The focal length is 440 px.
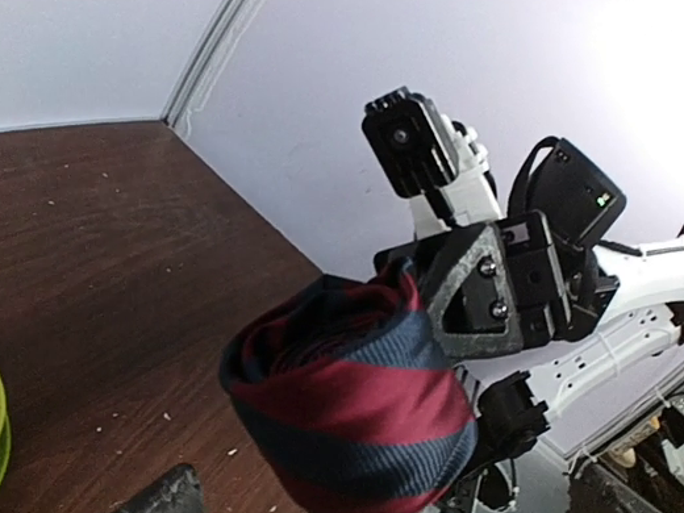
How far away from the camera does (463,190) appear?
0.227 meters

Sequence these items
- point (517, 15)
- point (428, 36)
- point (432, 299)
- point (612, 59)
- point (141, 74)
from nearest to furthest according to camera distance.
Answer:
point (432, 299), point (612, 59), point (517, 15), point (428, 36), point (141, 74)

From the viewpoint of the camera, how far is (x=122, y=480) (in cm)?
29.3

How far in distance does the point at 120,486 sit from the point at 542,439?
0.674 m

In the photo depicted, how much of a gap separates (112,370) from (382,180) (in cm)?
49.7

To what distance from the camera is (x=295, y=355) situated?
0.430ft

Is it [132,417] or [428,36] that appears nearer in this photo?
[132,417]

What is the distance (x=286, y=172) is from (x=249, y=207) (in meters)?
0.094

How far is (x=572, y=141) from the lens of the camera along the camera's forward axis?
575 millimetres

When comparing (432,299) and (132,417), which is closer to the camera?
(432,299)

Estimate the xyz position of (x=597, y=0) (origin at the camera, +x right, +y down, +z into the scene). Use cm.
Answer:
(36.8, -38.5, 50.3)

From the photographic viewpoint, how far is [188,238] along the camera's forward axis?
57.7 cm

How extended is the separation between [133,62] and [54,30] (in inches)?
7.00

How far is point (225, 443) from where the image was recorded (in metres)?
0.380

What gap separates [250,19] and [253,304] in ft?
1.741

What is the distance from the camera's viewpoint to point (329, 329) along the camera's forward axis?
0.143 meters

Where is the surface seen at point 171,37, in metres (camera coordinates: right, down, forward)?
(-0.301, -0.377, 0.669)

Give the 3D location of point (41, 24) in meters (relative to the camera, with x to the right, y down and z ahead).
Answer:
(-0.401, -0.302, 0.439)

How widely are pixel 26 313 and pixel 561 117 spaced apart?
2.316 ft

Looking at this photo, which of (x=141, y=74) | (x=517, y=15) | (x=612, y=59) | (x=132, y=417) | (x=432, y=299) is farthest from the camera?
(x=141, y=74)

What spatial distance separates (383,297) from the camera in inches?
5.62

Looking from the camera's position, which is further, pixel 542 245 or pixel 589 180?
pixel 589 180

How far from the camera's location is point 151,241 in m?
0.528
